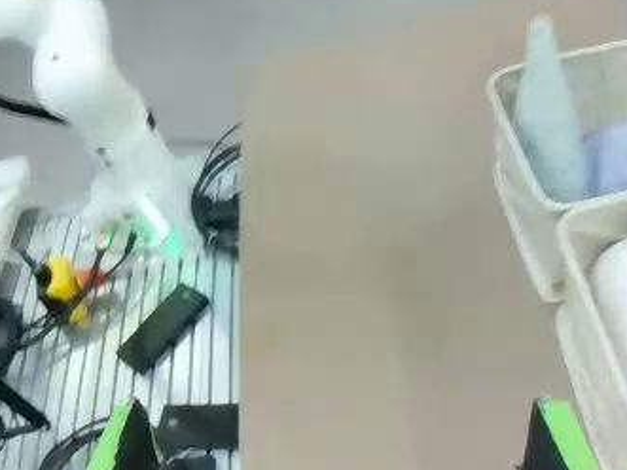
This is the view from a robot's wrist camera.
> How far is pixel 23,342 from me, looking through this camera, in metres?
Roughly 0.987 metres
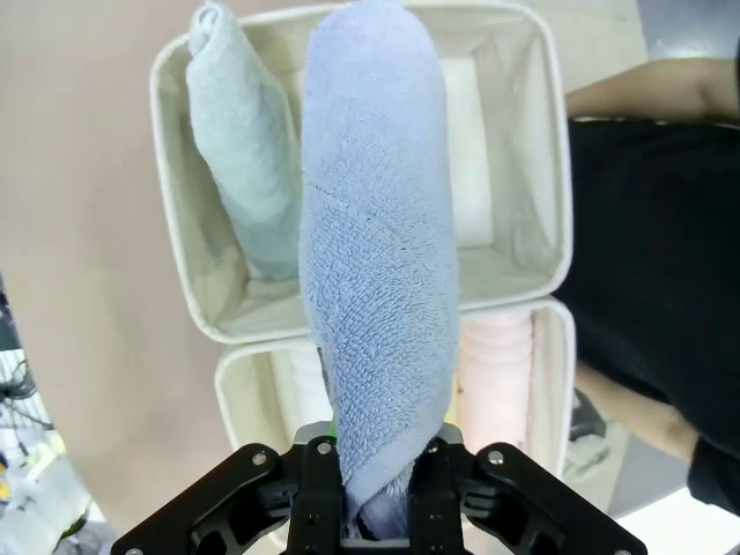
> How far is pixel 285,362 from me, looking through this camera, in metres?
Roughly 0.430 metres
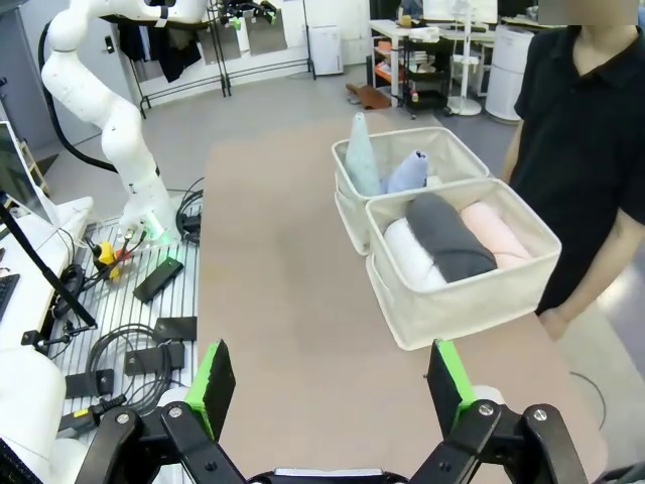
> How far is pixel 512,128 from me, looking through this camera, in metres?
Roughly 2.880 metres
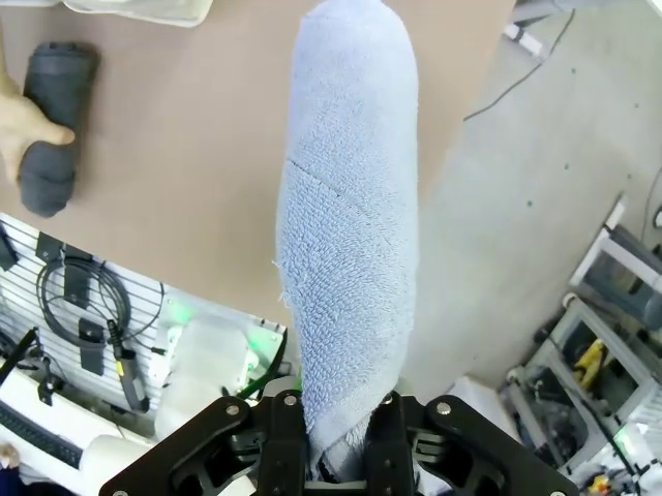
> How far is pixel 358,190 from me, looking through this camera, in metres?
Roughly 0.106 metres
